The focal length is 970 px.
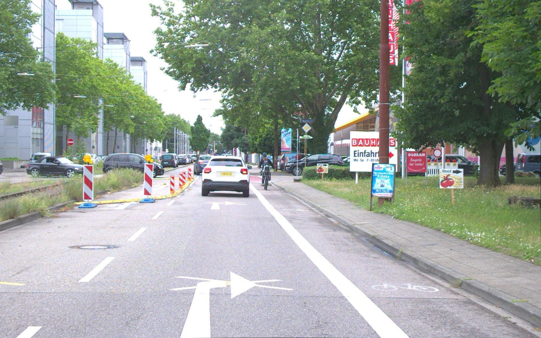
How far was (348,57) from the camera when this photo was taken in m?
75.4

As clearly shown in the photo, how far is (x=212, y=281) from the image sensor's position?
39.5ft

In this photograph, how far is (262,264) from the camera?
14360mm

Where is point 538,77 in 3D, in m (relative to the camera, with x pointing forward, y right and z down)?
(20.39, 5.69, -1.86)

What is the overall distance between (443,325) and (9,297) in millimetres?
4716

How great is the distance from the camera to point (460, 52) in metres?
42.0

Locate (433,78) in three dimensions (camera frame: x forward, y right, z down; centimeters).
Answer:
(4090, 697, -368)

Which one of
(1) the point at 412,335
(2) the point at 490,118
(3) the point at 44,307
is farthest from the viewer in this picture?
(2) the point at 490,118

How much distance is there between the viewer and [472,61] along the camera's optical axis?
38286mm

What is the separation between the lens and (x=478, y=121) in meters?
41.2

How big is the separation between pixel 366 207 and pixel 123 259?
14735 mm

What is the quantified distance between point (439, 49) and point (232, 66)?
120 feet

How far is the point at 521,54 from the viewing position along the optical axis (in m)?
21.4

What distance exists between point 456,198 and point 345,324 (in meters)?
17.5

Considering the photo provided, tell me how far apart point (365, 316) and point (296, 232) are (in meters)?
11.1

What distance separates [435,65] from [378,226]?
22.4 m

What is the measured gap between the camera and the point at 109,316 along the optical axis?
9.39 metres

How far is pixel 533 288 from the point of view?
11285 mm

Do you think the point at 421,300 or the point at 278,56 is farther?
the point at 278,56

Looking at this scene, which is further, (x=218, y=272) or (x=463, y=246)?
(x=463, y=246)

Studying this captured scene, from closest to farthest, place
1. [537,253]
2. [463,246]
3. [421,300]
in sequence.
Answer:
[421,300], [537,253], [463,246]

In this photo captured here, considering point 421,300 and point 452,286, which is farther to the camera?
point 452,286

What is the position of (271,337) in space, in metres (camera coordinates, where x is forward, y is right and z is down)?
(8.45, 0.02, 1.49)
